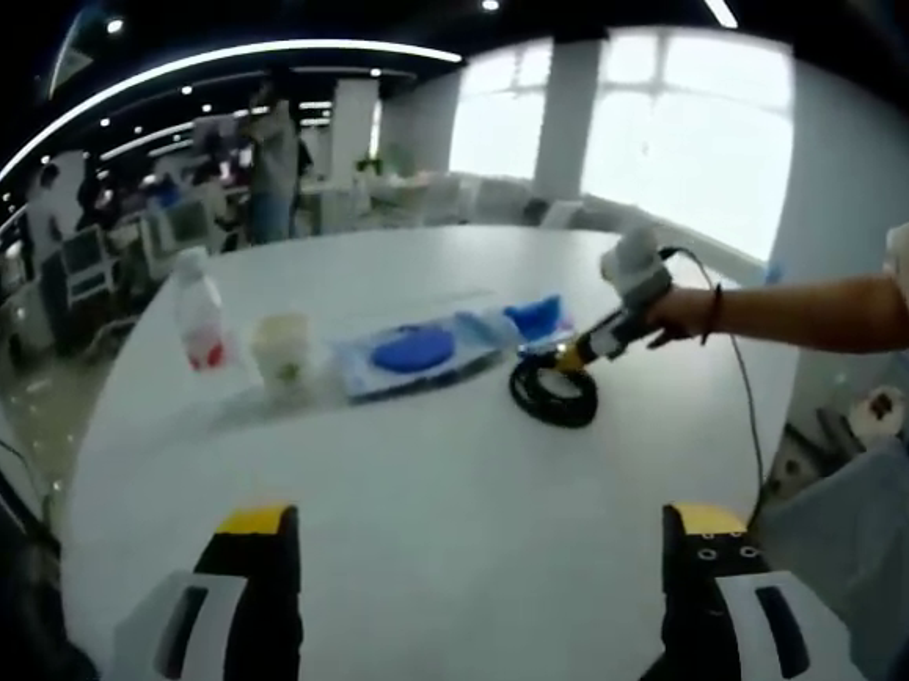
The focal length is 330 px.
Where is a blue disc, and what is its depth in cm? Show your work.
Location: (421, 349)
Edges: (373, 360), (452, 341)
Size in pixels = sqrt((452 - 373)^2 + (360 - 341)^2) = 81 px
Physical size ≈ 10.4 cm
Distance from the camera = focal length * physical size / size in pixels = 330 * 10.4 / 81 = 42.4 cm
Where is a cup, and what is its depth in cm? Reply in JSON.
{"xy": [281, 333], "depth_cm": 28.9}
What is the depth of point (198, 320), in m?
0.220
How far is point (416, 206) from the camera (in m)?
2.686
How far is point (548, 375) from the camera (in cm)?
41.6
